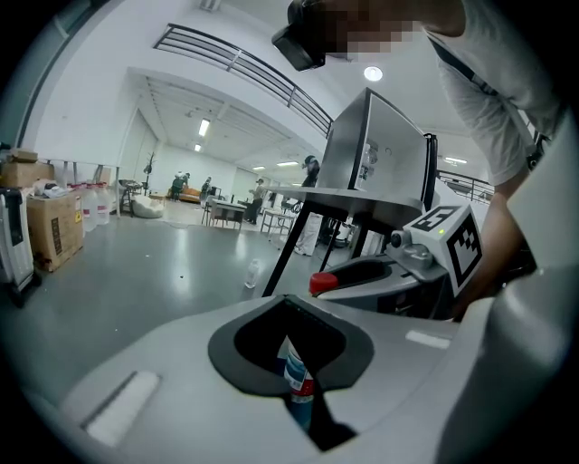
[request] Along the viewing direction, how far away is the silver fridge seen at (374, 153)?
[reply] 2.0 ft.
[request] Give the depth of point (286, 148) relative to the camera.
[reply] 13.1 ft.
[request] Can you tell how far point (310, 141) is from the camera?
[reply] 9.9 ft.
